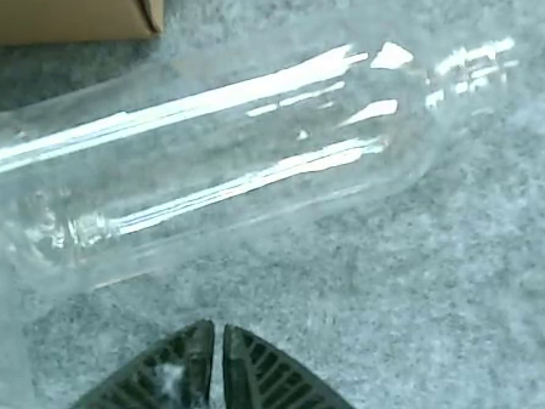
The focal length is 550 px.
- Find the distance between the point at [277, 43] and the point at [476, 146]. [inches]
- I'd say 2in.
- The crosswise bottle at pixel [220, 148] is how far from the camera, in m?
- The camera is 0.14m from the crosswise bottle at pixel [220, 148].
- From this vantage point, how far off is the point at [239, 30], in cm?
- The point at [239, 30] sits about 15cm away.
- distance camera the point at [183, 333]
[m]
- 0.12m from the camera.
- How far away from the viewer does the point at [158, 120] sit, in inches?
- It's 6in away.
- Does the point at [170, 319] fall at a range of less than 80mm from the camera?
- no
